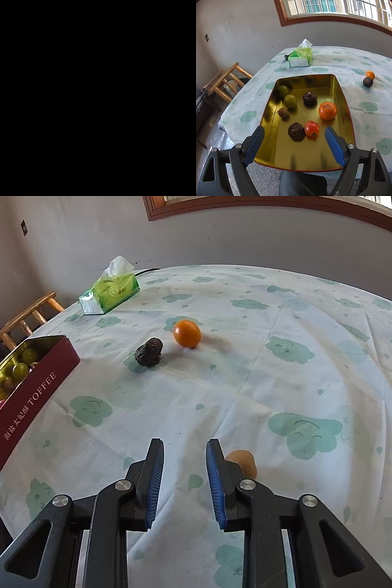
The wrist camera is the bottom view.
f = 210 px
Does the dark lumpy fruit near (149, 356) fit in 70 millimetres of space side to side? (yes/no)
yes
Out of the dark lumpy fruit near (149, 356) and the tablecloth near (287, 371), which one is the farther away?
the dark lumpy fruit
